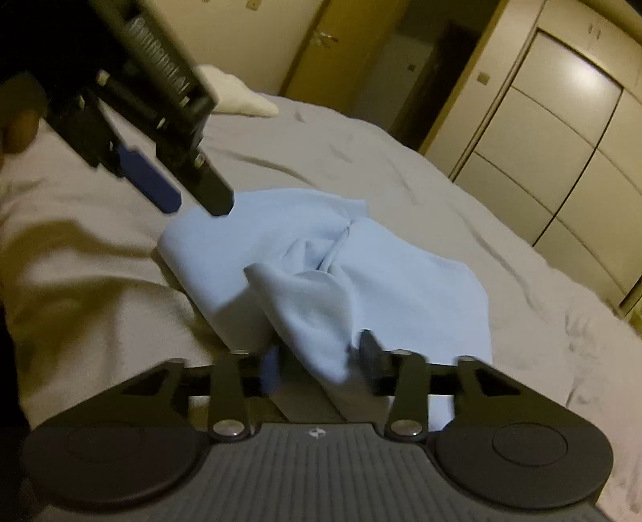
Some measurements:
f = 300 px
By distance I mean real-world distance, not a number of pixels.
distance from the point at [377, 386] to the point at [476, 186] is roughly 2.2 metres
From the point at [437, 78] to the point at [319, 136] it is 3.0 metres.
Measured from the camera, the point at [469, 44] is 2.1 metres away.
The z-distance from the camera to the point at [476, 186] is 1.9 metres.
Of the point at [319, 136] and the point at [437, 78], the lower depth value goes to the point at [319, 136].
